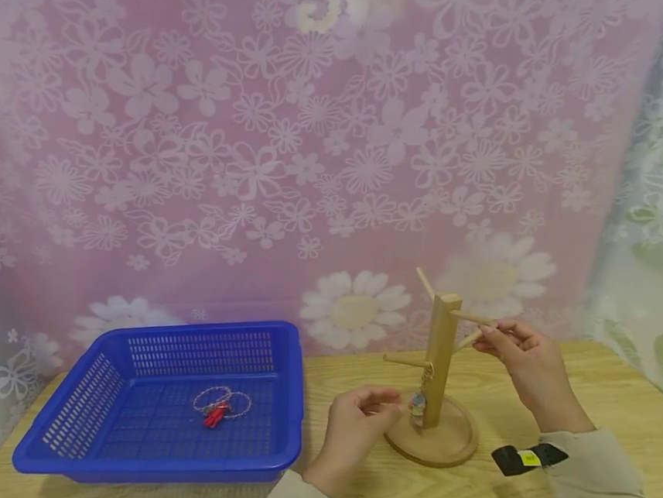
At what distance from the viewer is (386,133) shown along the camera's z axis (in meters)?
0.485

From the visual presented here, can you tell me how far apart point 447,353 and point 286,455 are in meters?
0.227

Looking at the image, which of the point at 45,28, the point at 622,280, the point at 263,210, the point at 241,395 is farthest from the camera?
the point at 622,280

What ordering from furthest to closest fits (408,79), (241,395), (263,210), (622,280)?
(622,280), (241,395), (263,210), (408,79)

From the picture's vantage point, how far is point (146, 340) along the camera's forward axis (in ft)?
1.991

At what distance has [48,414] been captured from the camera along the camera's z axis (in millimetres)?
444

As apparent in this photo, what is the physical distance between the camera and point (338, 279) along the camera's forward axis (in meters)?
0.592

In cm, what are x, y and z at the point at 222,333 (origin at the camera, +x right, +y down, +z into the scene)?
(-18.5, 16.0, 60.9)

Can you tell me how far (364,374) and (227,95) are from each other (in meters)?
0.529

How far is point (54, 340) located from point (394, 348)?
2.006 feet

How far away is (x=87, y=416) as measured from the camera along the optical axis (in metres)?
0.504

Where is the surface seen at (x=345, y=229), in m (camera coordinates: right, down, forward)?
(0.019, -0.031, 0.545)

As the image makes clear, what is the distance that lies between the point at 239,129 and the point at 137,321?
406 mm

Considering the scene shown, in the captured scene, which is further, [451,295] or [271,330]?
[271,330]

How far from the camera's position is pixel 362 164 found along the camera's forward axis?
0.499 meters

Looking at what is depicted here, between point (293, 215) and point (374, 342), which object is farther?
point (374, 342)

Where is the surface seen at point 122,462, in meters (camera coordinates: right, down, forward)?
(-0.287, 0.327, 0.473)

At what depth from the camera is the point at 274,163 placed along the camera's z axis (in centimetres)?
47.7

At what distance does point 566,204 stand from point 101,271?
688 mm

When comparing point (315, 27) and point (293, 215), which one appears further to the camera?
point (293, 215)

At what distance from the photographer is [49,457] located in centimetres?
42.1

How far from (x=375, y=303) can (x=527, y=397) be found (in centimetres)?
24.8

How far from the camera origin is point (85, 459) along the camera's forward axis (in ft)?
1.544
